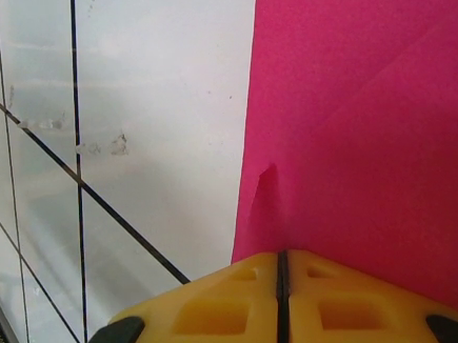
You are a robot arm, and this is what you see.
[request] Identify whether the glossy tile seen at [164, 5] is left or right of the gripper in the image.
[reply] left
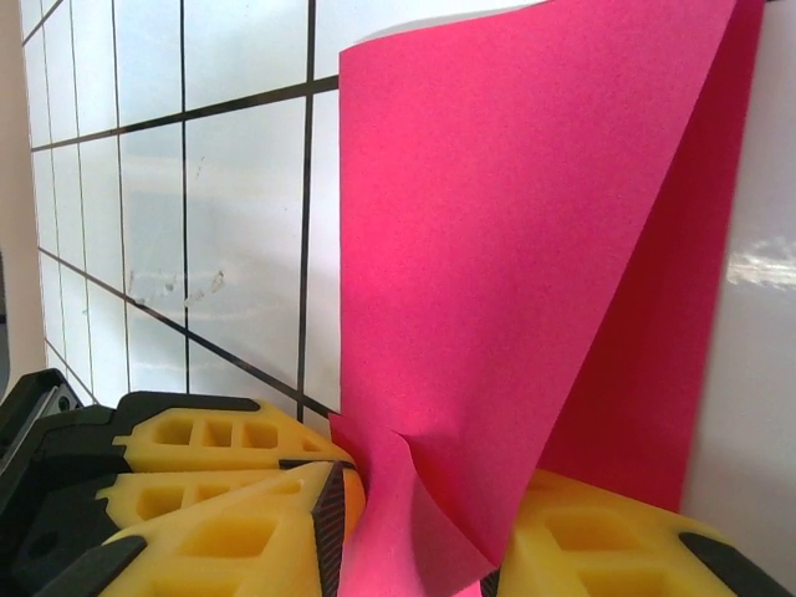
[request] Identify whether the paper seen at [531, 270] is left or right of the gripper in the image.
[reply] right
